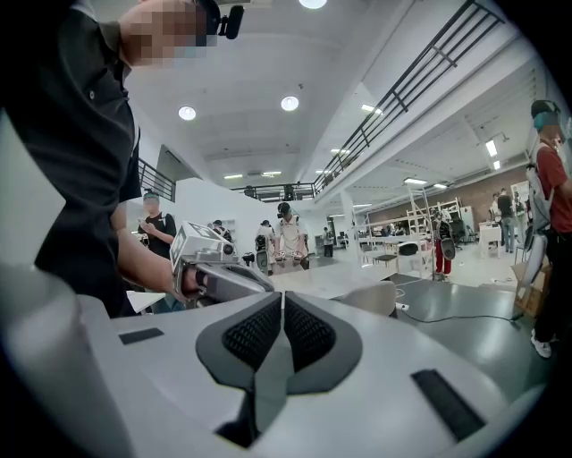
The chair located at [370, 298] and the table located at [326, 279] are 42.3cm apart.
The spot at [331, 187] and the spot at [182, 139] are 664.4cm apart.
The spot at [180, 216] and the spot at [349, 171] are 603.3cm apart.
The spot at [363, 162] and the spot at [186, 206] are 592.4cm apart.
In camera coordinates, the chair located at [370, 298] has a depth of 59.3cm.
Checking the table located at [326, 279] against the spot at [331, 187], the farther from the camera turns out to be the spot at [331, 187].
